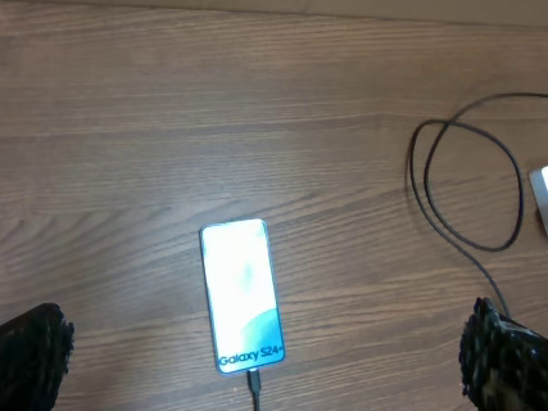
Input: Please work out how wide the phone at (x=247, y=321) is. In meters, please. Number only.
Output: 0.075
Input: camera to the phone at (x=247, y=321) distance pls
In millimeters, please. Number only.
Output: 460
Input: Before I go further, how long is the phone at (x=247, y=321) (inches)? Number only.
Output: 6.3
